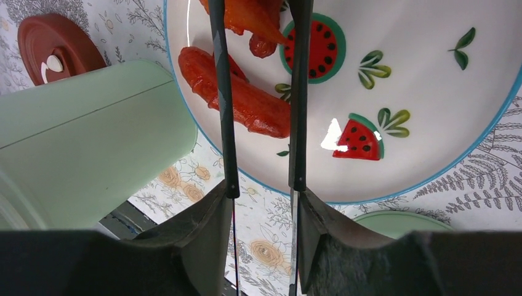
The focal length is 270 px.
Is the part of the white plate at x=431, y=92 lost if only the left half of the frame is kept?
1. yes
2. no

1.

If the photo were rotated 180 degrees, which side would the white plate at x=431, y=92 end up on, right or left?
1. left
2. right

1.

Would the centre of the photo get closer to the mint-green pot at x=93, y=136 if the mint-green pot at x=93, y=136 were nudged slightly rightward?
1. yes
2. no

1.

